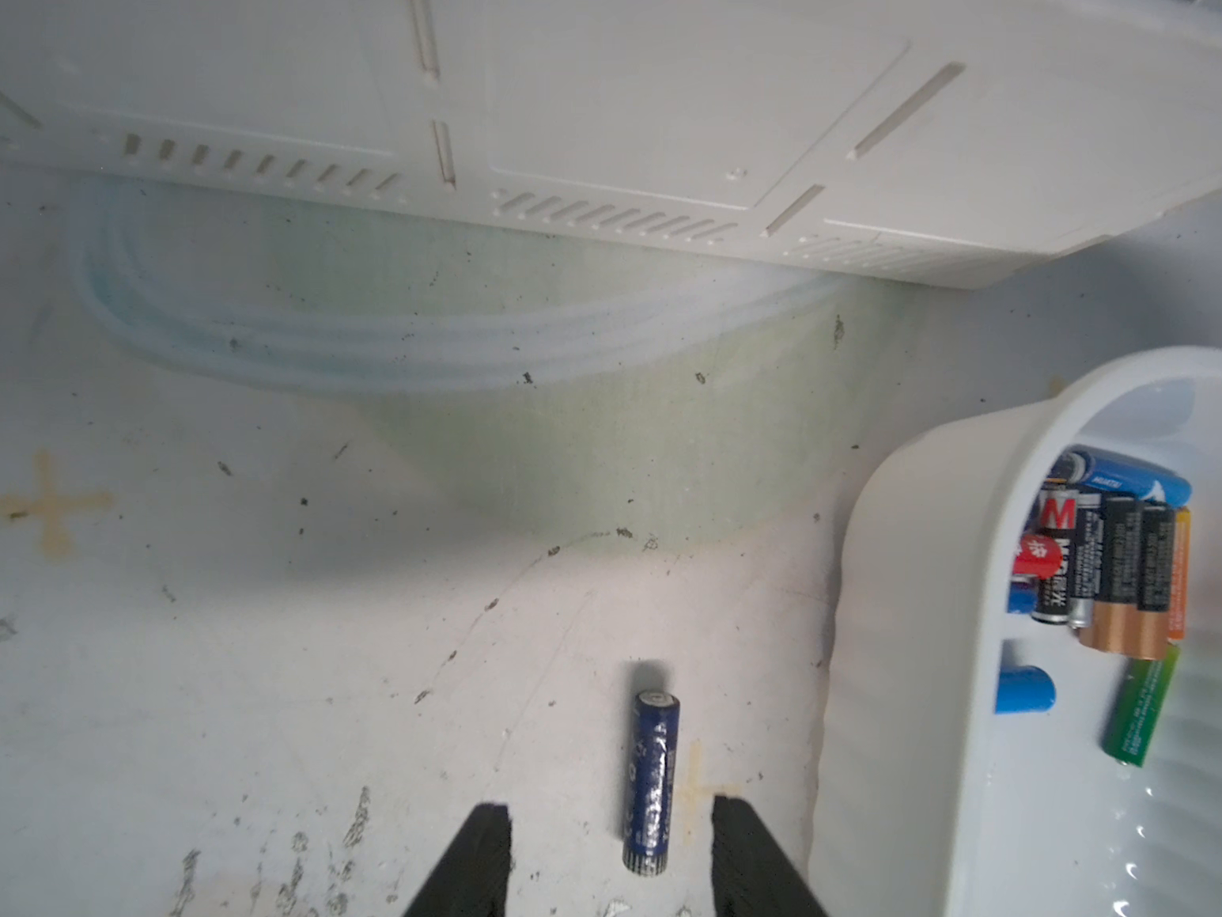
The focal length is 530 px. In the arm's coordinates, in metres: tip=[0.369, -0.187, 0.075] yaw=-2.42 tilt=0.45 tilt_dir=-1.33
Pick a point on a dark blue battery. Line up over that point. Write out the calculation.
Dark blue battery: pixel (655, 709)
Where the gripper would land: (565, 671)
Error right in the picture ≈ 0.023 m
Error up in the picture ≈ -0.008 m
Picture right, in the arm's axes = (cos(yaw), sin(yaw)) = (cos(-2.42), sin(-2.42)) = (-0.751, -0.661)
Picture up, in the arm's axes = (-sin(yaw), cos(yaw)) = (0.661, -0.751)
Move = error right × picture right + error up × picture up = 0.023 × (-0.751, -0.661) + (-0.008) × (0.661, -0.751) = (-0.023, -0.009) m
Goal = tip + move = (0.369, -0.187) + (-0.023, -0.009) = (0.346, -0.196) m
Distance to move = √((-0.023)² + (-0.009)²) = 0.025 m
Lined up to begin with (within 0.02 m)? 0.025 ≥ 0.02, so no
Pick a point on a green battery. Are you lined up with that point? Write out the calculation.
Green battery: pixel (1140, 699)
Where the gripper would land: (565, 671)
Error right in the picture ≈ 0.200 m
Error up in the picture ≈ -0.020 m
Picture right, in the arm's axes = (cos(yaw), sin(yaw)) = (cos(-2.42), sin(-2.42)) = (-0.751, -0.661)
Picture up, in the arm's axes = (-sin(yaw), cos(yaw)) = (0.661, -0.751)
Move = error right × picture right + error up × picture up = 0.200 × (-0.751, -0.661) + (-0.020) × (0.661, -0.751) = (-0.163, -0.117) m
Goal = tip + move = (0.369, -0.187) + (-0.163, -0.117) = (0.206, -0.304) m
Distance to move = √((-0.163)² + (-0.117)²) = 0.201 m
Lined up (within 0.02 m)? 0.201 ≥ 0.02, so no
